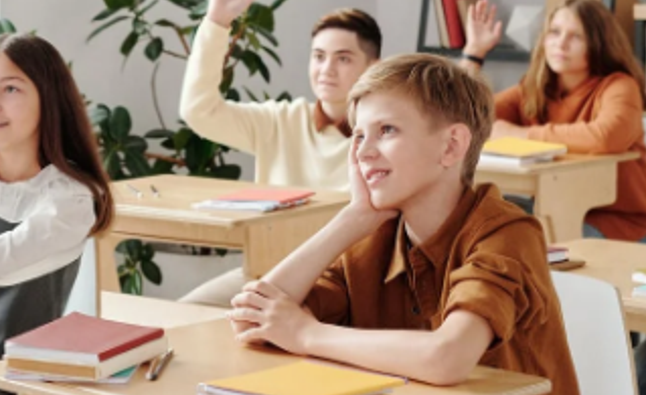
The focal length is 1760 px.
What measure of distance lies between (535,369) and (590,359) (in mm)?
270

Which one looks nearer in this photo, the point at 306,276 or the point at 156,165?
the point at 306,276

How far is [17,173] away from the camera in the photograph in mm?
3051

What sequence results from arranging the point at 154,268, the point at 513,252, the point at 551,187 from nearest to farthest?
1. the point at 513,252
2. the point at 551,187
3. the point at 154,268

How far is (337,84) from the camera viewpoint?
13.2ft

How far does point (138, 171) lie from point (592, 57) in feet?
4.24

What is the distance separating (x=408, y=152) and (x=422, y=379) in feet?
1.05

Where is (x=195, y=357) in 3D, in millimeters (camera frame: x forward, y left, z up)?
(2159, 157, -196)

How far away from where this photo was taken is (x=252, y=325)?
2.24m

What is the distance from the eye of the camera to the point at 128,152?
4.90 metres

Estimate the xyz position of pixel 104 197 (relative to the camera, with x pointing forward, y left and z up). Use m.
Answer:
(3.01, 0.37, 0.00)

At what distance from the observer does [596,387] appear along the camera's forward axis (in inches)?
95.9

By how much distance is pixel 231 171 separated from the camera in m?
5.13

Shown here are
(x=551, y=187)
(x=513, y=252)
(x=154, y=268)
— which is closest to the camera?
(x=513, y=252)

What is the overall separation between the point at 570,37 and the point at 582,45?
0.13 feet

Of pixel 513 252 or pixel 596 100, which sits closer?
pixel 513 252

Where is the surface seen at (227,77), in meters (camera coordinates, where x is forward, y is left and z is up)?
(5.03, 0.27, 0.34)

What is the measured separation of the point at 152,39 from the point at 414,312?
9.21 ft

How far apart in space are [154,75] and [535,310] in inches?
124

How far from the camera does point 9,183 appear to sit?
3.05 metres

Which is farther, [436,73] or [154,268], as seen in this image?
[154,268]

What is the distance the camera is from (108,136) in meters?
4.87

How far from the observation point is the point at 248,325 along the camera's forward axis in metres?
2.24
